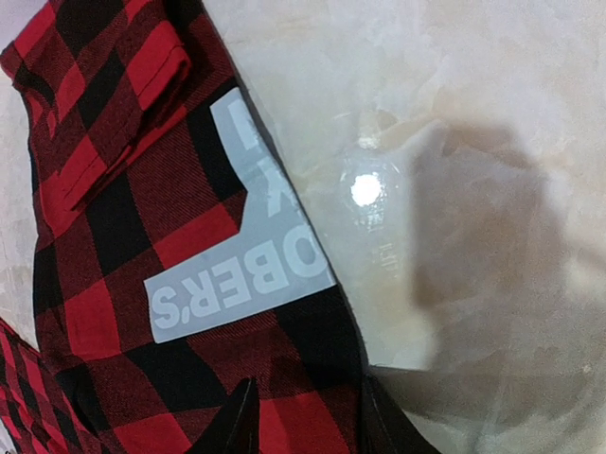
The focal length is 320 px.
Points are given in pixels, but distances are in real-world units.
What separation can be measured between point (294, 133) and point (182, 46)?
5.1cm

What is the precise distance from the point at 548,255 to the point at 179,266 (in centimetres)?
12.5

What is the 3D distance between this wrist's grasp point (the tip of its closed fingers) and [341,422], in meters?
0.019

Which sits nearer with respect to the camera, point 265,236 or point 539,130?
point 539,130

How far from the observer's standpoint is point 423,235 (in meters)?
0.088

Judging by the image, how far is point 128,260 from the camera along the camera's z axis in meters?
0.122

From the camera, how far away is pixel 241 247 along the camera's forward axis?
0.351 feet

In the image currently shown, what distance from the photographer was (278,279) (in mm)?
103

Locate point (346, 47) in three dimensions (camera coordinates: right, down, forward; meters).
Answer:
(0.013, -0.056, 0.090)

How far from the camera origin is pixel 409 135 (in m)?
0.087

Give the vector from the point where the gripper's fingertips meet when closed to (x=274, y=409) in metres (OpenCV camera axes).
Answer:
(-0.012, 0.014, 0.012)

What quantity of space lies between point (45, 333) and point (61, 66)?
145mm

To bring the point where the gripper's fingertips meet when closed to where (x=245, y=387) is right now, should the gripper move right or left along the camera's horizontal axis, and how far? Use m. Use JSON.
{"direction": "left", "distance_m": 0.018}

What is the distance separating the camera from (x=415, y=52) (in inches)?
3.28

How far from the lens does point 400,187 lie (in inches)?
3.51

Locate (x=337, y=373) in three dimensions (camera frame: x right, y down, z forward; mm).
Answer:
(11, 48, 97)

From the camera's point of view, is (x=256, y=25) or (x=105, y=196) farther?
(x=105, y=196)

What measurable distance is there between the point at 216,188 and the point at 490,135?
8.7cm

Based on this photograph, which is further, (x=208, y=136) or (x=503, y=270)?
(x=208, y=136)

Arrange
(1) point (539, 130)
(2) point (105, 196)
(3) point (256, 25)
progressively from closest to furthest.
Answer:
(1) point (539, 130) < (3) point (256, 25) < (2) point (105, 196)

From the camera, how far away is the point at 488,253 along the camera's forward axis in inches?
3.22

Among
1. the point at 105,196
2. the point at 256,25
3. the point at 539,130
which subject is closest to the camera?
the point at 539,130

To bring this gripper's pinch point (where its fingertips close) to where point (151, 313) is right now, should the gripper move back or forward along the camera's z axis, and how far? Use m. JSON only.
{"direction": "forward", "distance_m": 0.024}

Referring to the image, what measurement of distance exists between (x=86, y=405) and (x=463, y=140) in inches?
7.72

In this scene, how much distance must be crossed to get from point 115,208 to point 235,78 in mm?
76

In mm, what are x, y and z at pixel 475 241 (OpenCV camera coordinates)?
(48, 4, 83)

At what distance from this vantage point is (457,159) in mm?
83
